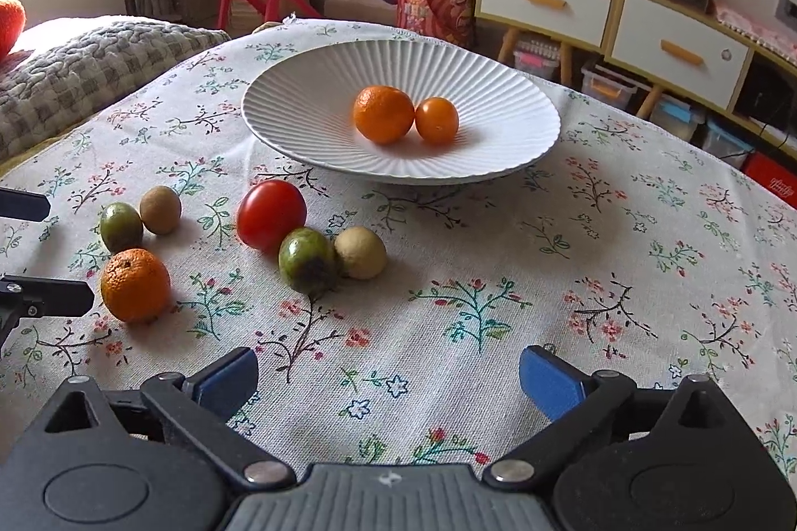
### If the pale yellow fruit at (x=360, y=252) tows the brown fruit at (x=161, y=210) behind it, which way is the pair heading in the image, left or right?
Right

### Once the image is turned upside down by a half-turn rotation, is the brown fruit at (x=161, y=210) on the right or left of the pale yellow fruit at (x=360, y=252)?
Right

